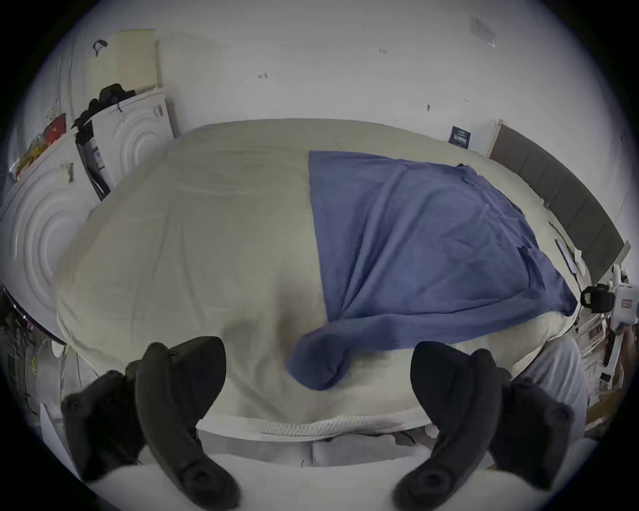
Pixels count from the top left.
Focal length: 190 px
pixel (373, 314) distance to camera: 18.1 centimeters
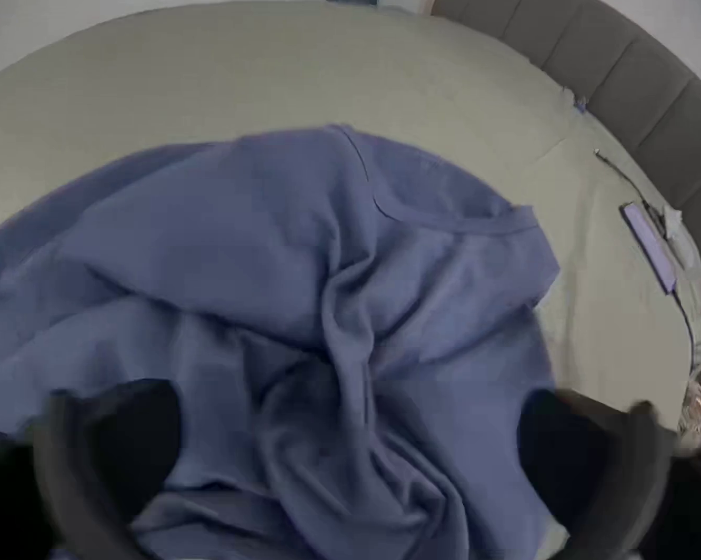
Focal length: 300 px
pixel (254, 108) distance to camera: 21.5 centimeters
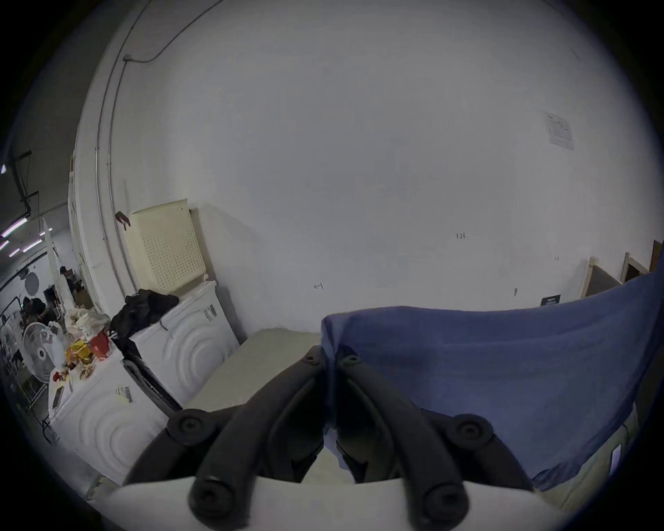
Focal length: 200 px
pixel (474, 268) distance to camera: 69.2 centimeters
